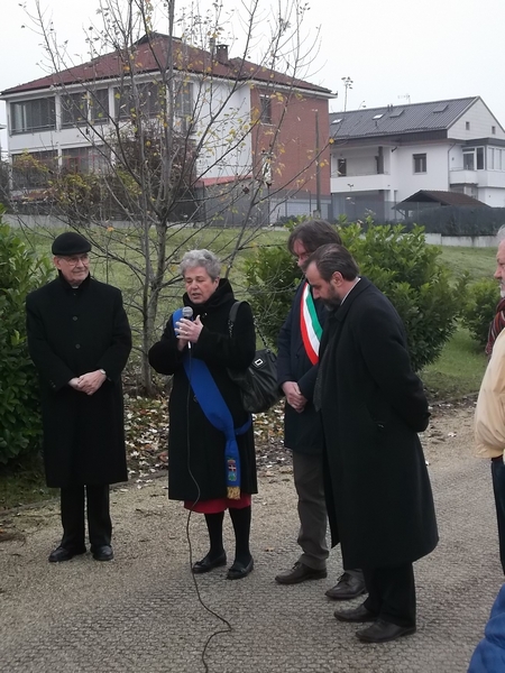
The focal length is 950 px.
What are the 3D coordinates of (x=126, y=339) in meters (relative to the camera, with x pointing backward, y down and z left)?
(-6.42, 0.02, 0.86)

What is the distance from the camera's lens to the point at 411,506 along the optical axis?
469cm

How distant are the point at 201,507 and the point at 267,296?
20.2 feet

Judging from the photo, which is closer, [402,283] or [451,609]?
[451,609]

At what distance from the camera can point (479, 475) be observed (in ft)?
28.0

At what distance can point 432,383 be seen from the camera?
13.7m

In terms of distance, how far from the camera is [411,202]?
56.9 metres

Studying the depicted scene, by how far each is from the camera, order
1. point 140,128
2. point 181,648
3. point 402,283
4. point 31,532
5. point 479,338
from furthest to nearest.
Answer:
point 479,338 > point 402,283 > point 140,128 > point 31,532 > point 181,648

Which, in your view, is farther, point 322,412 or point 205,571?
point 205,571

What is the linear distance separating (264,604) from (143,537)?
1537 mm

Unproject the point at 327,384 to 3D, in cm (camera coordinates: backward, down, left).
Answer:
(-487, 25, -38)

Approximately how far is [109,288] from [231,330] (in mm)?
1127

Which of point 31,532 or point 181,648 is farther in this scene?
point 31,532

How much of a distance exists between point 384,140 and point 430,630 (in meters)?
65.8

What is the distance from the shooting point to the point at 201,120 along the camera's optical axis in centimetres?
989

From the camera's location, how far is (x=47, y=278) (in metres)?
7.73

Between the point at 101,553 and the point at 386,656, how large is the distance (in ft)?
7.44

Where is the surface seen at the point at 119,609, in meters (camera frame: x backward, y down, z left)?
(-5.27, 1.52, 0.74)

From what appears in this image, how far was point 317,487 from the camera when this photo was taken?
5602 millimetres

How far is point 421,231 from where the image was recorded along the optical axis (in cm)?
1319

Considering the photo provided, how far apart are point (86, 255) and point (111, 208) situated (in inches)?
166

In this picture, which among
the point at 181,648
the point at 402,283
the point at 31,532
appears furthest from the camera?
the point at 402,283

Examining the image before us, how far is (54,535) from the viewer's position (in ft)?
21.7
